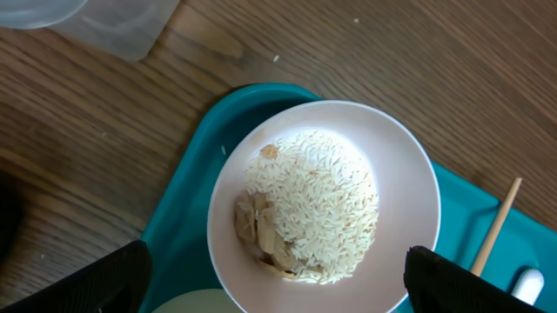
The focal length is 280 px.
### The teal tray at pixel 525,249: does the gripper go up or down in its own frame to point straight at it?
Down.

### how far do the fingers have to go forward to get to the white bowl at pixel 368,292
38 millimeters.

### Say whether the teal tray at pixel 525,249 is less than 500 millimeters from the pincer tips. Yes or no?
Yes.

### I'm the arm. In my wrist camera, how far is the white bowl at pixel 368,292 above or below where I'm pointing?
Down by 66 millimeters.

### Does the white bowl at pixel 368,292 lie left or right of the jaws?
Right.

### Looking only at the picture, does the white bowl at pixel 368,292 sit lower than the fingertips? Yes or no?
Yes.

